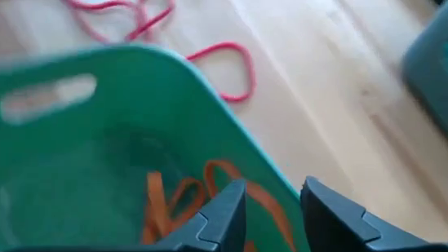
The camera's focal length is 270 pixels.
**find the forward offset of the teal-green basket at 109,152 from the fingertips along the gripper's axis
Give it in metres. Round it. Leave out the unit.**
0.04

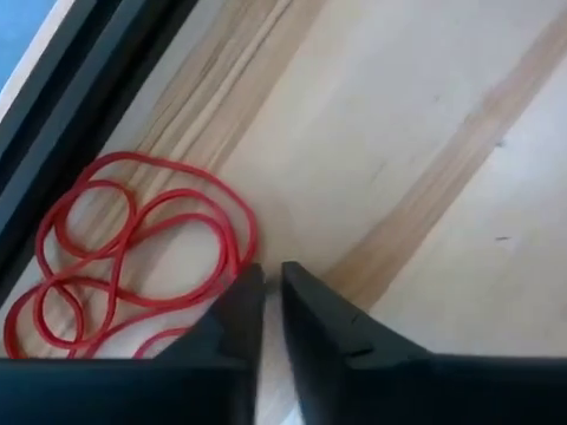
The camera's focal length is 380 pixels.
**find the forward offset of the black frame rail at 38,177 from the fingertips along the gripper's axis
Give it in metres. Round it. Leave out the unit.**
0.01

